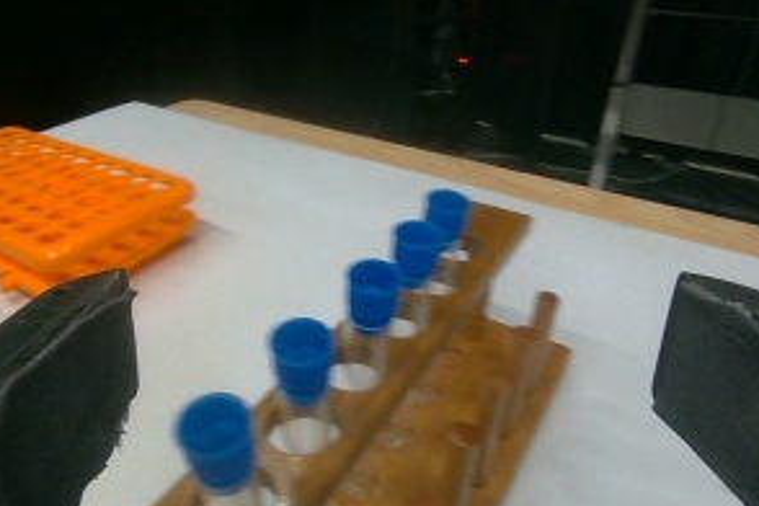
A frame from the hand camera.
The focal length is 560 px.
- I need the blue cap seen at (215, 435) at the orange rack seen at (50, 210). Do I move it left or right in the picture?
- Left
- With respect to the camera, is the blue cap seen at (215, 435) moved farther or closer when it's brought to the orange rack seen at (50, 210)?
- Farther
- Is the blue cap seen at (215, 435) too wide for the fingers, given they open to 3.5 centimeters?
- Nope
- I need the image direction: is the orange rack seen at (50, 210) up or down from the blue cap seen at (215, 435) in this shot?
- Up
